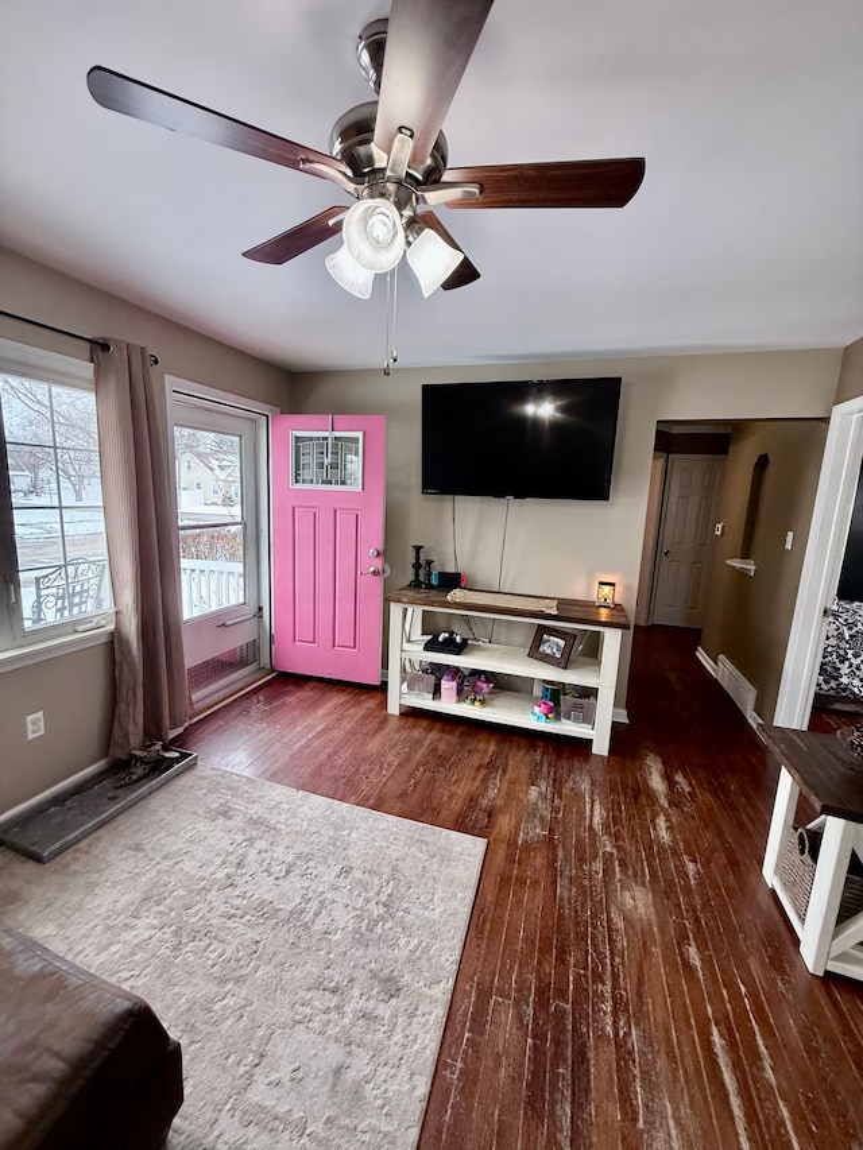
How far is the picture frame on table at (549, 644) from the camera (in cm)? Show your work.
Edge pixels: (532, 639), (572, 652)
True size ≈ 27.1 cm
Size in pixels = √((572 − 532)² + (652 − 639)²) = 42 px
Focal length ≈ 460 px
Distance = focal length × true size ÷ size in pixels = 460 × 27.1 ÷ 42 = 296.8 cm
